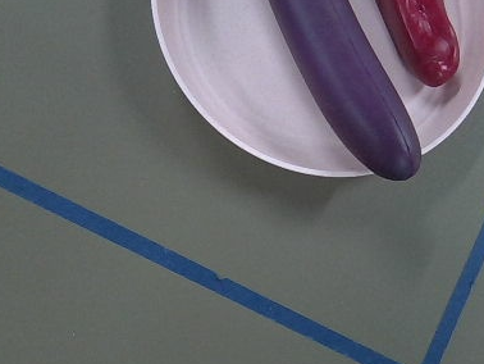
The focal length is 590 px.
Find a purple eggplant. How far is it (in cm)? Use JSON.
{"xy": [352, 90], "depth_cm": 30.2}
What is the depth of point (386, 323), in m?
0.348
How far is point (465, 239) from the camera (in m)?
0.361
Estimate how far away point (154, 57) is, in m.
0.340
